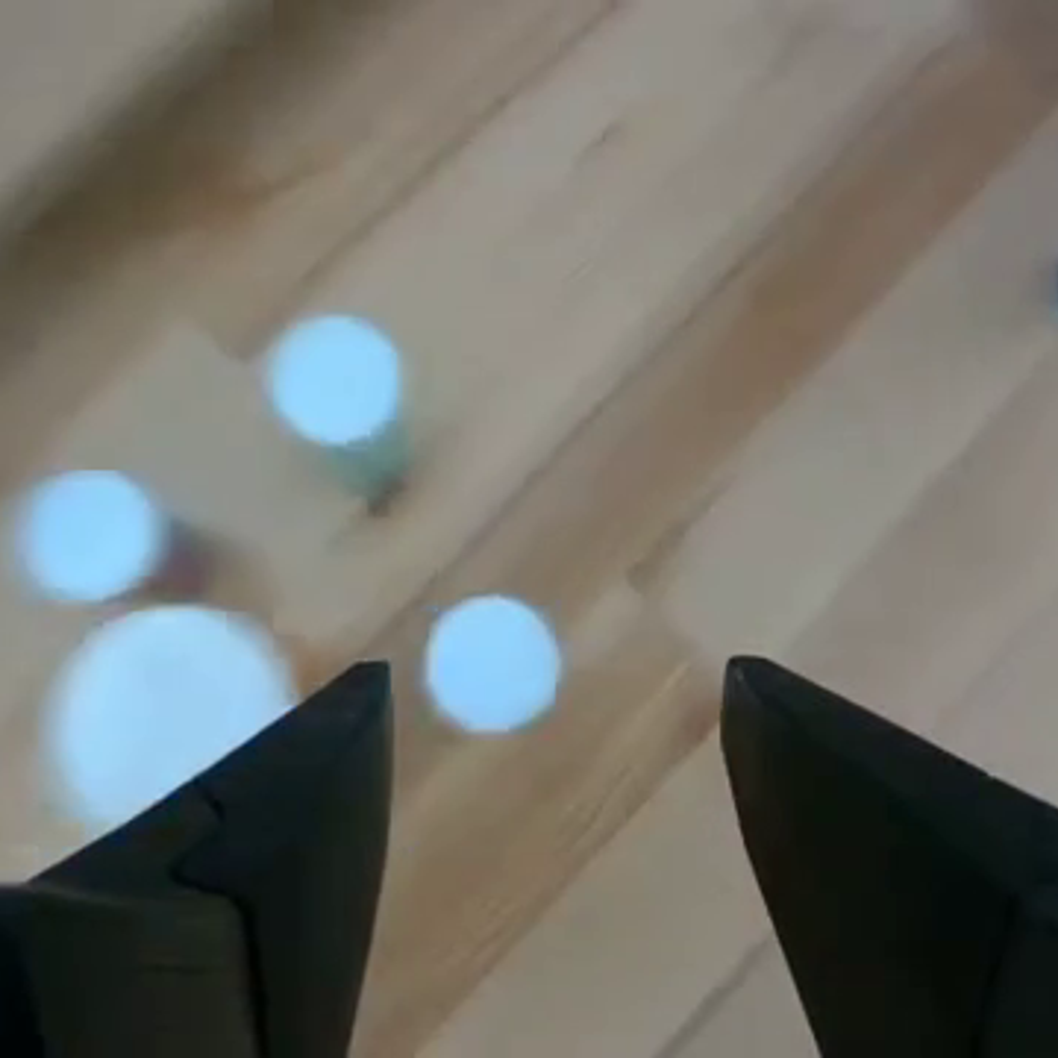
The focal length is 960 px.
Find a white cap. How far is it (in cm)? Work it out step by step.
Pixel: (171, 689)
Opposite edges: (50, 767), (260, 627)
Size in pixels = sqrt((260 - 50)^2 + (767 - 627)^2) = 252 px
True size ≈ 4.6 cm
Depth = focal length * true size / size in pixels = 960 * 4.6 / 252 = 17.5 cm
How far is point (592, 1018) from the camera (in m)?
0.232
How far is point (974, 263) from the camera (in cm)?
26.2
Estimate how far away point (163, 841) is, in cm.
6.4
